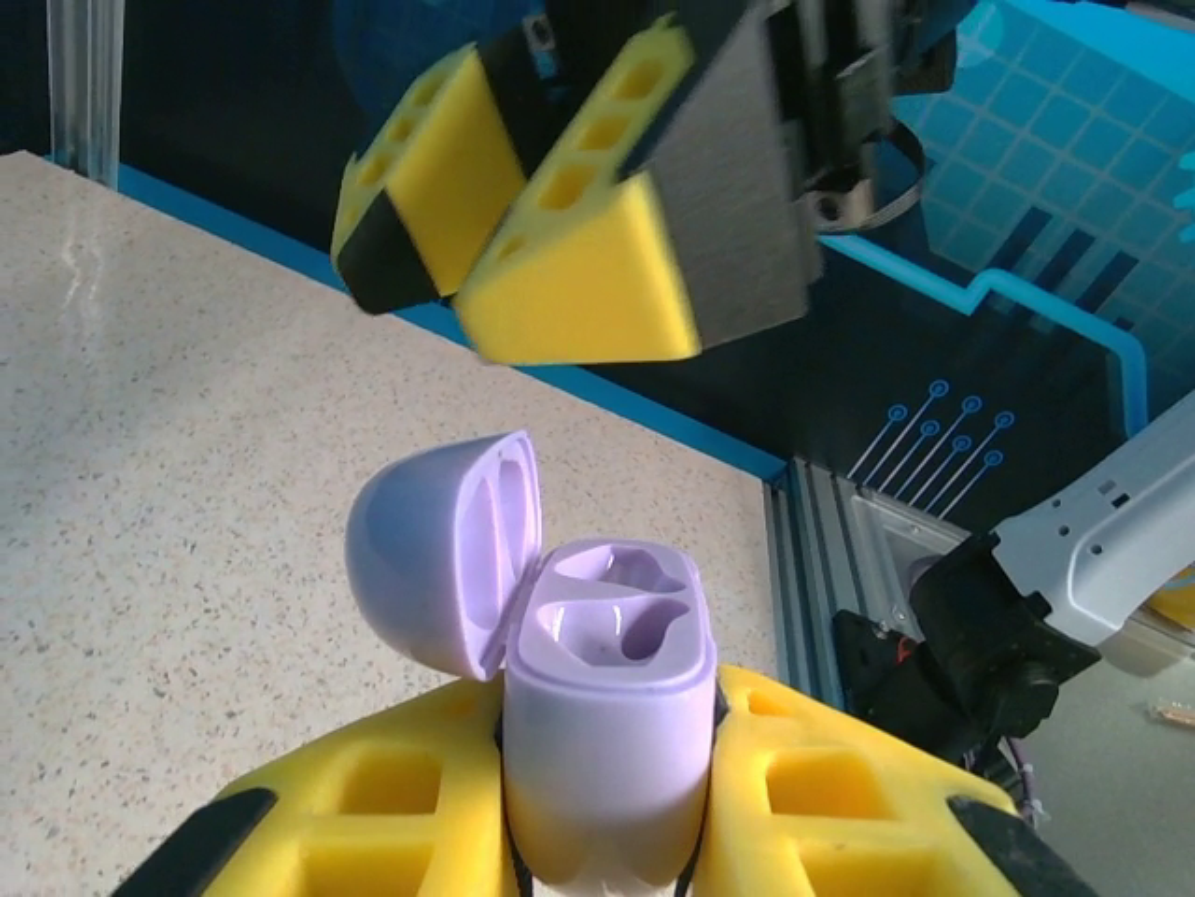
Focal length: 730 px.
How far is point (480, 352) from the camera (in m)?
0.130
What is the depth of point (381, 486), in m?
0.075
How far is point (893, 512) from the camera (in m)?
0.723
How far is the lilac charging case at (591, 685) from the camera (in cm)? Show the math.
True size ≈ 4.7 cm
Opposite edges: (436, 448), (695, 844)
Size in pixels = √((695 − 436)² + (844 − 448)²) = 473 px
Distance from the camera = focal length × true size / size in pixels = 730 × 4.7 / 473 = 7.3 cm
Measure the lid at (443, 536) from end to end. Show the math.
True size ≈ 2.3 cm
Opposite edges: (443, 447), (443, 669)
Size in pixels = 669 − 447 = 222 px
